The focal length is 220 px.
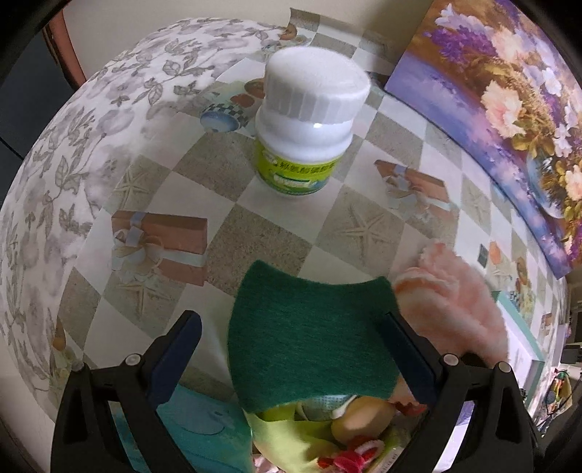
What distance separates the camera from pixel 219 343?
0.143 meters

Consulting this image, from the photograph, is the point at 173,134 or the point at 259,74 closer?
the point at 173,134

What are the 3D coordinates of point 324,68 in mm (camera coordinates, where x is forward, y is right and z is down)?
(78, 16, -85)

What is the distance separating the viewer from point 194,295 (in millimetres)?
147

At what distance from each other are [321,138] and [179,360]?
0.406ft

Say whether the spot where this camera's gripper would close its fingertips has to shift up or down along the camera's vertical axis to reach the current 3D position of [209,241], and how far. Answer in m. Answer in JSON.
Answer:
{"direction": "up", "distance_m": 0.041}

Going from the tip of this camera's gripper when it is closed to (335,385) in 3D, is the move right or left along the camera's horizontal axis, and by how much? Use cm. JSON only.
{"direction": "right", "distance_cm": 2.3}

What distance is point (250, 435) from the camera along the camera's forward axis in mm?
102

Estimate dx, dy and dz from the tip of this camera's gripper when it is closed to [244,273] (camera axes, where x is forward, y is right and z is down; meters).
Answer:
(0.025, -0.032, -0.018)

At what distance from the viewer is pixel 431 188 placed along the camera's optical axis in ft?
0.643

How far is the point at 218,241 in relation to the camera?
6.22 inches

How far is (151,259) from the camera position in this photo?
14.8 centimetres

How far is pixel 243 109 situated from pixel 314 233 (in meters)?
0.145

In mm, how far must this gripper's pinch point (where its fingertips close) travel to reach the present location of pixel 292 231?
60

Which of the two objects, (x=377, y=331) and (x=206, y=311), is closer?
(x=377, y=331)

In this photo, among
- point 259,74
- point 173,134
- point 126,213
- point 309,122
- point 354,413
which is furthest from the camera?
point 259,74

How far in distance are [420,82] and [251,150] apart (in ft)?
0.778

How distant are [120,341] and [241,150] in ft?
0.627

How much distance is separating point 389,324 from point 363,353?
20 millimetres

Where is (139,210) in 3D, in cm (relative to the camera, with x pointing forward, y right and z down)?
(15.4, -12.5, -3.3)

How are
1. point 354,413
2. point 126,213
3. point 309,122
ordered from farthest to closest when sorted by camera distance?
1. point 126,213
2. point 354,413
3. point 309,122

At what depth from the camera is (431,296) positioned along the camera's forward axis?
0.118m

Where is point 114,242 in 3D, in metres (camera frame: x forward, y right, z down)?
(0.145, -0.147, -0.006)

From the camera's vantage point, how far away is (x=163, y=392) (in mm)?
62

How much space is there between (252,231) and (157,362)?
0.378 feet

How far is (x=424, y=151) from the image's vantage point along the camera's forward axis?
0.680 feet

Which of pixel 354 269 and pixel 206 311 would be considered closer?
pixel 206 311
